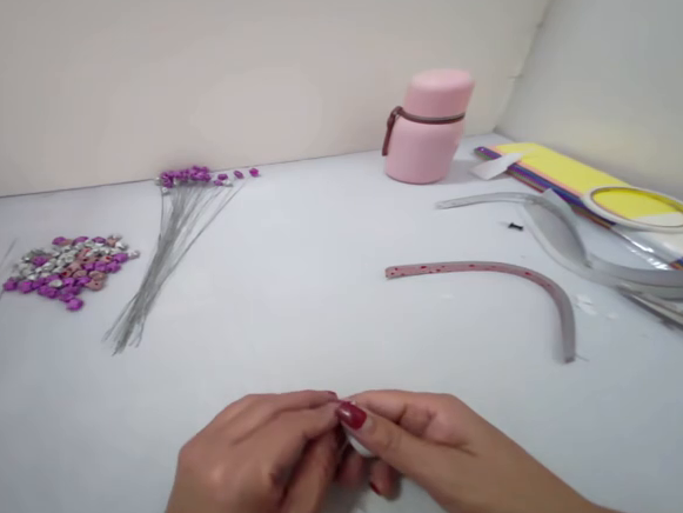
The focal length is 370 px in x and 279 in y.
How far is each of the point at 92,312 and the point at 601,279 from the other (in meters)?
0.451

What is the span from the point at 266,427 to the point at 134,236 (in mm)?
299

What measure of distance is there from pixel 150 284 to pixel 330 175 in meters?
0.306

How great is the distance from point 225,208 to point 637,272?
403 millimetres

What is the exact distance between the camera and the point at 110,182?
0.451 meters

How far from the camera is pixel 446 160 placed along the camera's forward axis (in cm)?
48.4

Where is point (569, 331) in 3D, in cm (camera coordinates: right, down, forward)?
(16.6, 7.2, 34.2)

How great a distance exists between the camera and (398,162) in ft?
1.583

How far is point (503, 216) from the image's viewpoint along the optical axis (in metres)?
0.448

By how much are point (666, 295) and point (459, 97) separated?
11.60 inches

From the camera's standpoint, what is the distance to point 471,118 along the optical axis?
63.1 centimetres

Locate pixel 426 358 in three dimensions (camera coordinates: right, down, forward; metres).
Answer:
(0.056, 0.097, 0.304)

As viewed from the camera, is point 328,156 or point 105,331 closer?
point 105,331

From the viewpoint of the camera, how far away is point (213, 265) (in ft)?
1.169

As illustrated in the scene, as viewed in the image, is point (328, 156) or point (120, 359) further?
point (328, 156)

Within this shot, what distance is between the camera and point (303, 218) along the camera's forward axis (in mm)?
423

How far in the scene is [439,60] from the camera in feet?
1.815

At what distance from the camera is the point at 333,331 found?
12.29 inches

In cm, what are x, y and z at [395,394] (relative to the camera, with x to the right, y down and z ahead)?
(2.6, 10.0, 23.2)

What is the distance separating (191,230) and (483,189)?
0.358 metres
